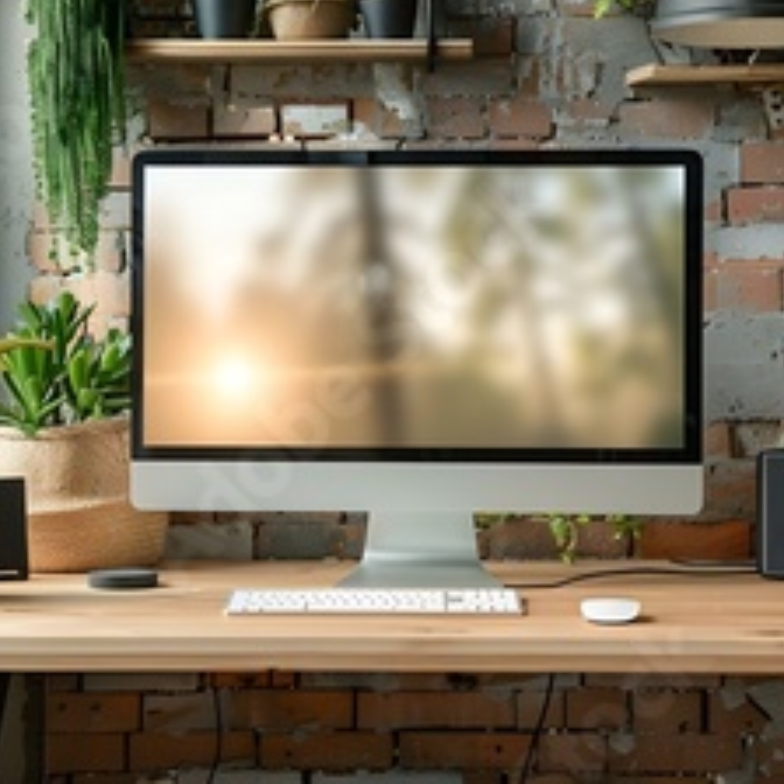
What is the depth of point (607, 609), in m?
2.258
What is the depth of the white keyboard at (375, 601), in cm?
235.0
